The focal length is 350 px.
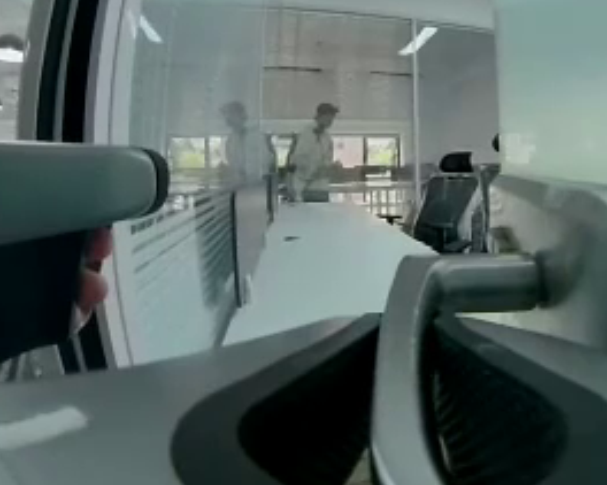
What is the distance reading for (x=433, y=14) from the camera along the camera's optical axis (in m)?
2.589

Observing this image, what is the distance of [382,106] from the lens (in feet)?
9.547

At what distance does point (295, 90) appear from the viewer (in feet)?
9.507

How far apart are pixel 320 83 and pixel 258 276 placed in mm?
2408

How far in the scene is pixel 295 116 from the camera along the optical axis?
9.700 ft

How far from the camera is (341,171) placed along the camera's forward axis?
10.117 feet

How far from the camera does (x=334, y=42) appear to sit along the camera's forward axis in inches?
108.81

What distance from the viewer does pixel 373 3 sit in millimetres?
2588

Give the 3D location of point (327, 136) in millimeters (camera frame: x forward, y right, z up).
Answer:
(2992, 186, 914)

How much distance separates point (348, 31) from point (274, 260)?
252.9 cm

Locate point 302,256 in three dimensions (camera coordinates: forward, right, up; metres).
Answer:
(1.178, -0.004, -0.045)

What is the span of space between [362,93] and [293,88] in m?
0.615

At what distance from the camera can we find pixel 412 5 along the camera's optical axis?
8.431 feet

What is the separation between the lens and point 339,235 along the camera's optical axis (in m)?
1.481

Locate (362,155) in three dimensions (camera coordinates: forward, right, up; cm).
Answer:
(303.8, 50.3, 77.0)
